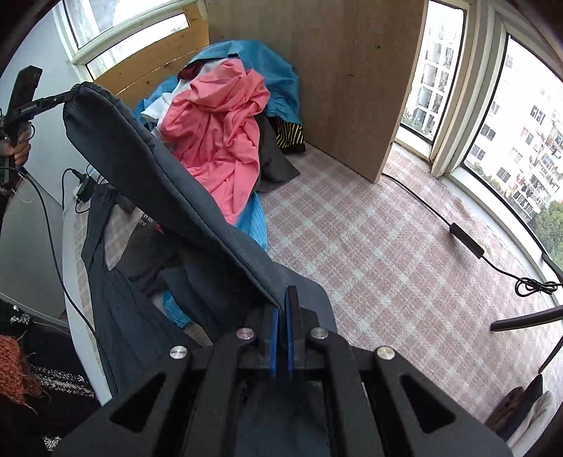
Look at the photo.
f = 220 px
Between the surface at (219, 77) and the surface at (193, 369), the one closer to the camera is the surface at (193, 369).
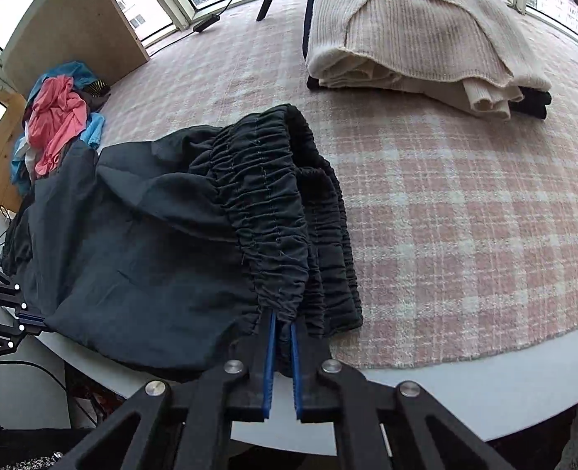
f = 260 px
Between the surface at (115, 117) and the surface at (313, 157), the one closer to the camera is the surface at (313, 157).
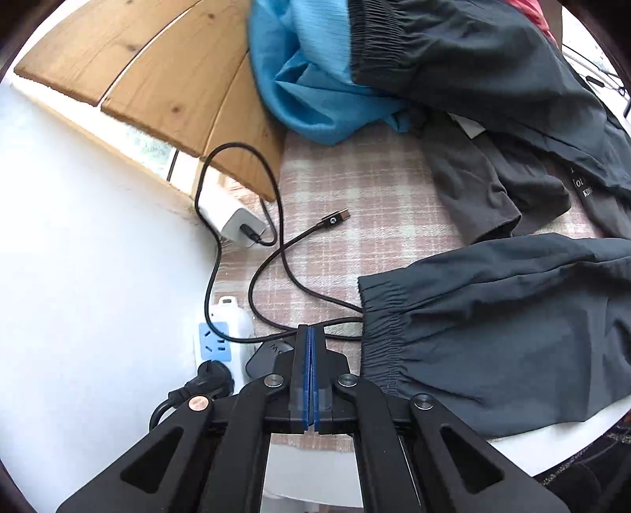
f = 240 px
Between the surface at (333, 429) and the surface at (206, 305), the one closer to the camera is the surface at (333, 429).
